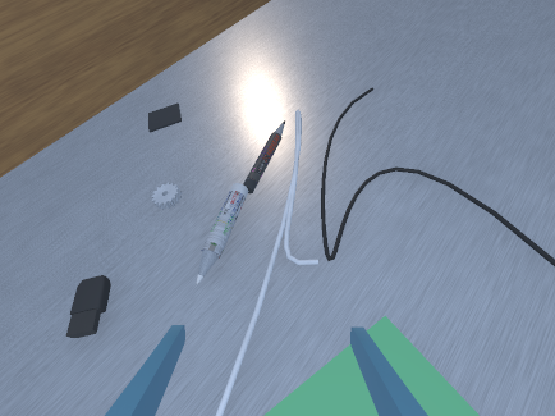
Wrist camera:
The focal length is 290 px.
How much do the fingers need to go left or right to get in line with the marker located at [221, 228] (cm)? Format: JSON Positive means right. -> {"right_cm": -4.1}
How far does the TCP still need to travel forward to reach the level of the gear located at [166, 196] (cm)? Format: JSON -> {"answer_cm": 17.5}
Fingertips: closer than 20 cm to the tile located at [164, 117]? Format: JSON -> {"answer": false}
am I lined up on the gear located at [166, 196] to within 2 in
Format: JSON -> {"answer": false}
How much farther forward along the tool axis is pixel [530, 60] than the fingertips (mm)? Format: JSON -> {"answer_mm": 236}
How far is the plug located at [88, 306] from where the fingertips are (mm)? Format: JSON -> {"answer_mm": 181}
